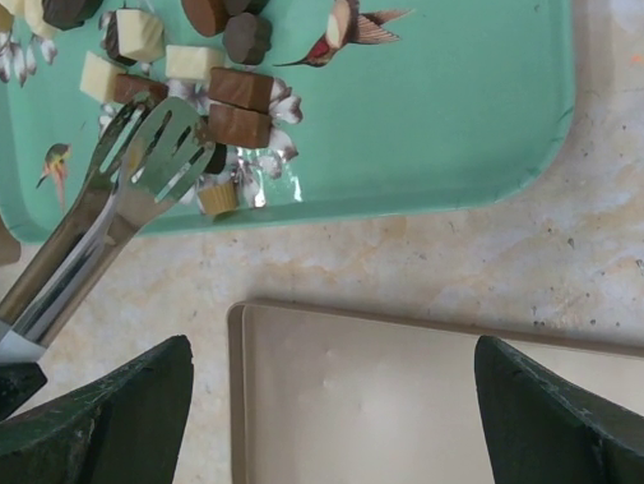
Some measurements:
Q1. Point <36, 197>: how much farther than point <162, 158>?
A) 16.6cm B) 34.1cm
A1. A

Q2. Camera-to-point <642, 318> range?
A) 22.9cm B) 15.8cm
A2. A

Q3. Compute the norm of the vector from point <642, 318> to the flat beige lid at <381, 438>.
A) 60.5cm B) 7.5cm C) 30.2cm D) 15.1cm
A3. D

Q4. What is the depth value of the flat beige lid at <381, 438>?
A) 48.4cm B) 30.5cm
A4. B

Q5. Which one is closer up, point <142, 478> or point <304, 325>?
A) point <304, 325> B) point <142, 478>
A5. B

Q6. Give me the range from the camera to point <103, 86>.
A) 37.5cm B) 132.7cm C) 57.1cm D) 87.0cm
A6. A

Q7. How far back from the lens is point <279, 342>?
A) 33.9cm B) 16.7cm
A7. A

